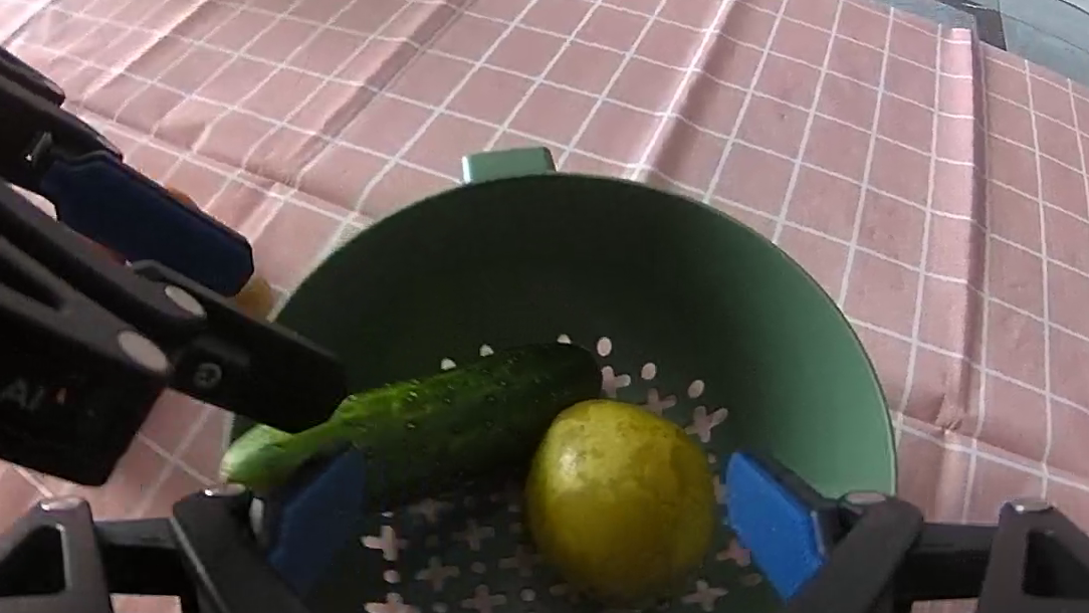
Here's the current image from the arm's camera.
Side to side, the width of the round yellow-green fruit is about 6.2 centimetres.
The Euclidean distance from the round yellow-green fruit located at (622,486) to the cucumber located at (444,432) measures 5.6 centimetres.
